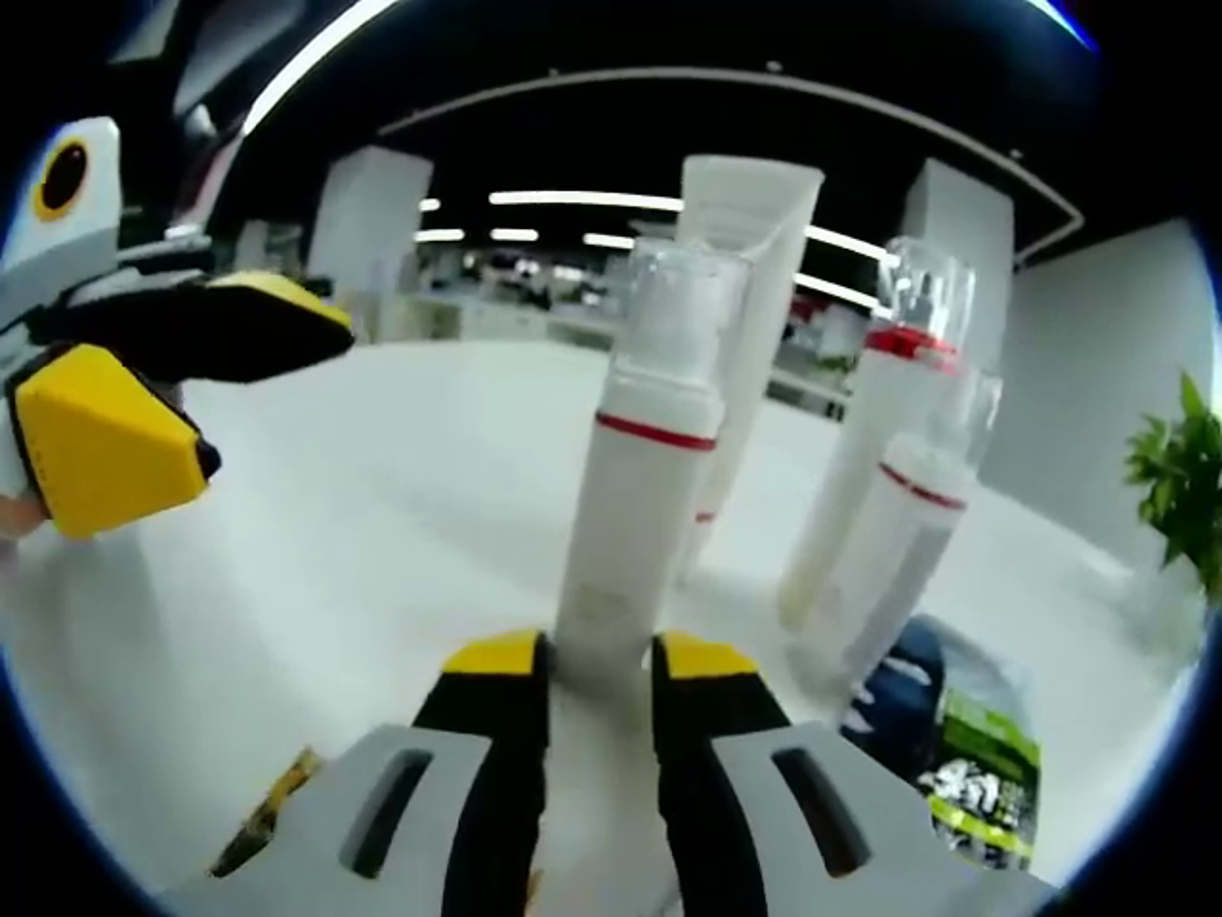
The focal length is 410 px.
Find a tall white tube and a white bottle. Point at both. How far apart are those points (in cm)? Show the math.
Tall white tube: at (749, 209), depth ≈ 13.1 cm
White bottle: at (659, 415), depth ≈ 8.5 cm
Difference across the image ≈ 10.0 cm
Depth difference = 13.1 - 8.5 = 4.6 cm
Total distance = sqrt(difference across the image^2 + depth difference^2) = sqrt(10.0^2 + 4.6^2) = 11.0 cm
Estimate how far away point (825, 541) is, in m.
0.141
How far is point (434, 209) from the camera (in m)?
3.971
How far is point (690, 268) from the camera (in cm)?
7.7
